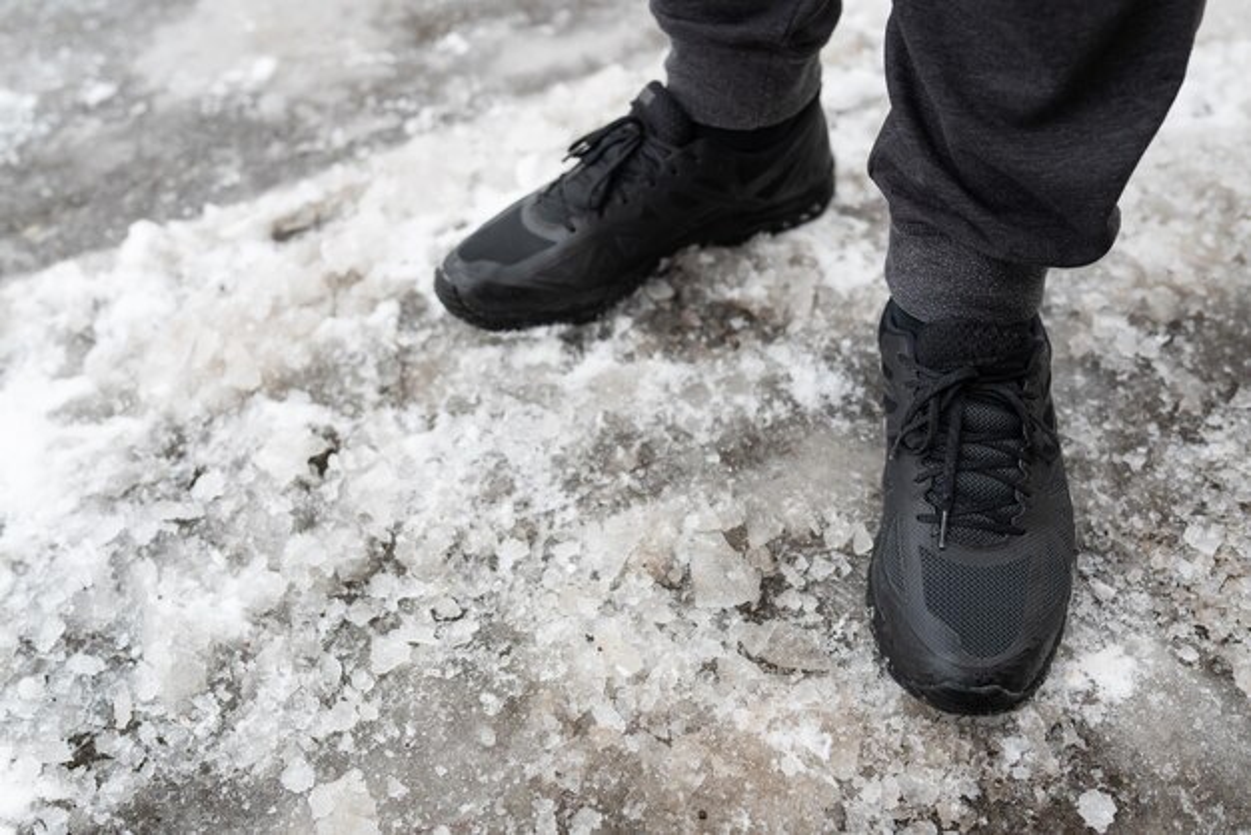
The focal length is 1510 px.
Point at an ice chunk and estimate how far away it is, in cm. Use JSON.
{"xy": [720, 572], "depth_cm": 98.7}
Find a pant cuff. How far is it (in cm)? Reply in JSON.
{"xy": [958, 280], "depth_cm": 91.5}
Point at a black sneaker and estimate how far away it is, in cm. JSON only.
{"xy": [970, 514], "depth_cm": 92.3}
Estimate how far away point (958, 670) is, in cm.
88.9
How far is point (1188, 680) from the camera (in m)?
0.93
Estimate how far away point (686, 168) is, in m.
1.11
